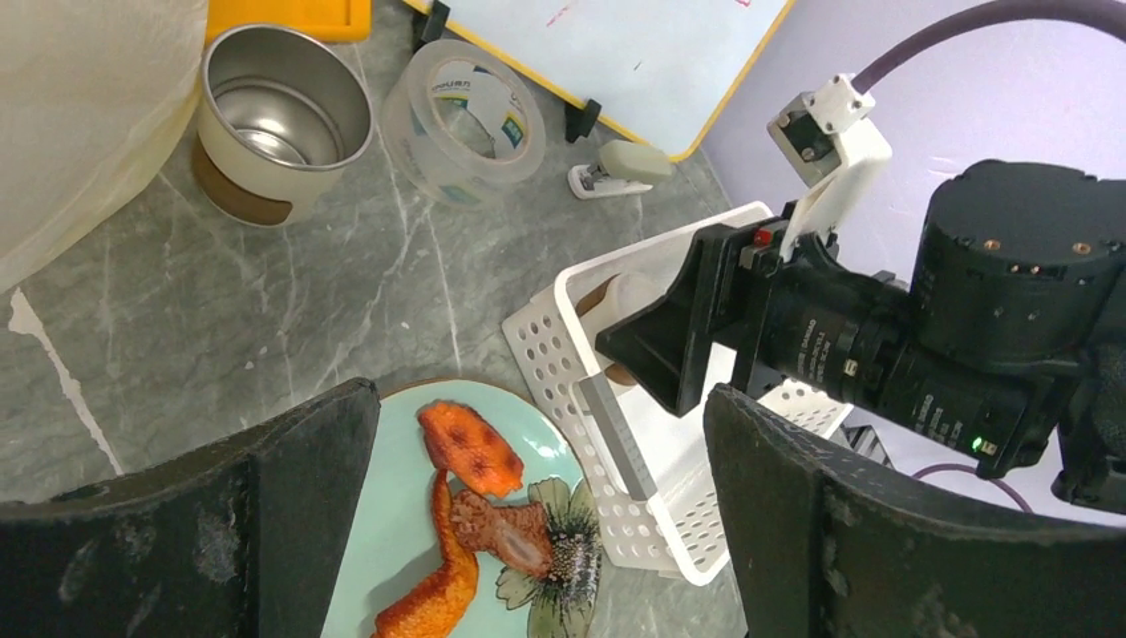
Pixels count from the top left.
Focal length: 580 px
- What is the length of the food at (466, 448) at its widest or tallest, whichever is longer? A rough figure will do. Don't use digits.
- three inches
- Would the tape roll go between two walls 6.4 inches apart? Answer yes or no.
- yes
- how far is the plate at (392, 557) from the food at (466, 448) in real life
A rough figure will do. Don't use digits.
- three inches
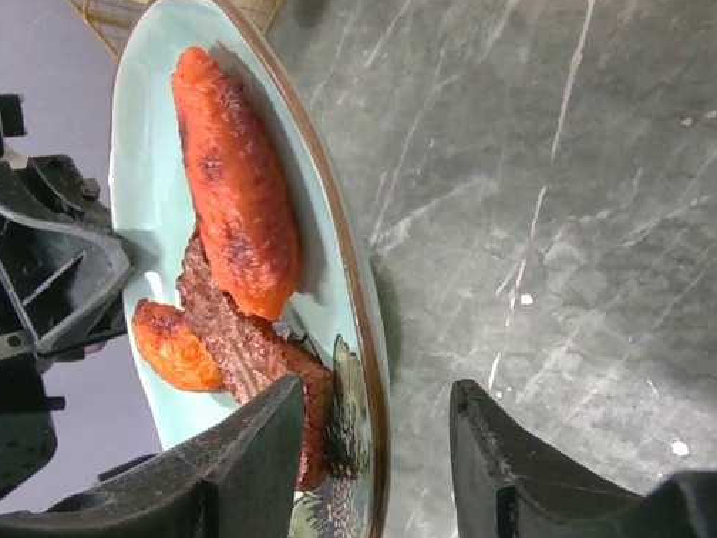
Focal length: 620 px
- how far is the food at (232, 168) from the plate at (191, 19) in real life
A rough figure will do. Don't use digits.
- two inches
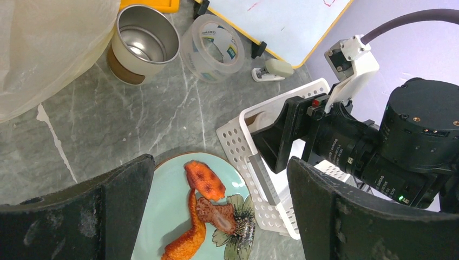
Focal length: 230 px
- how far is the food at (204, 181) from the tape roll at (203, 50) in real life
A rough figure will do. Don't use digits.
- eight inches
